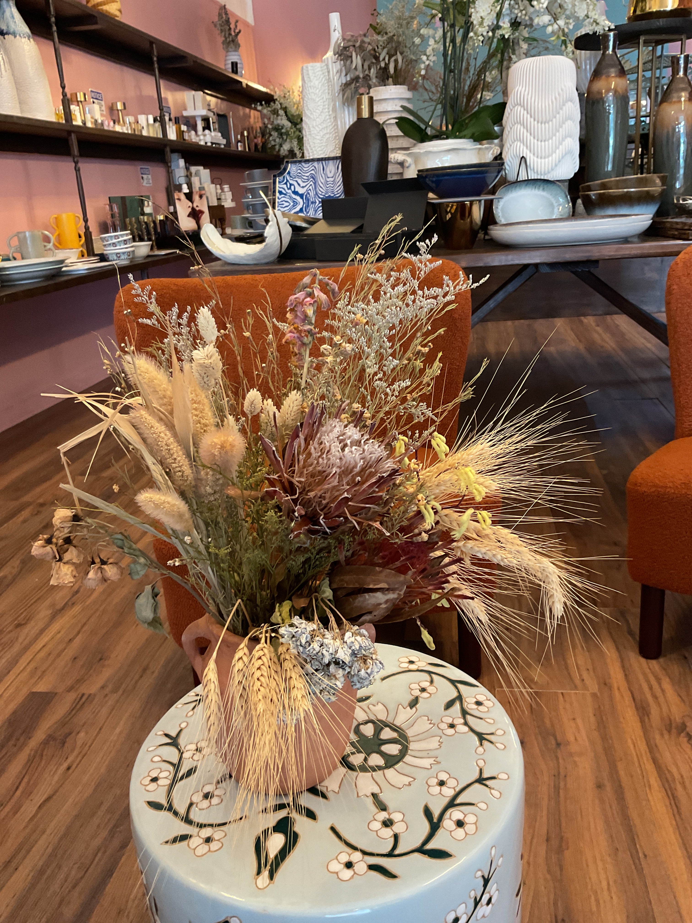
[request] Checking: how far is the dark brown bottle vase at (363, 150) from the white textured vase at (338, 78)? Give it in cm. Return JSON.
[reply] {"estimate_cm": 39}
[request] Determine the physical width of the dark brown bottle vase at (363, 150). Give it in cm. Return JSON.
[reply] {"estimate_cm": 10}
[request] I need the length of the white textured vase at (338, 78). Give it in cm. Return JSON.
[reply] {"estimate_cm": 33}
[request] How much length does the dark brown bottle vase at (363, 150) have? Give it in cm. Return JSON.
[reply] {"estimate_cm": 21}
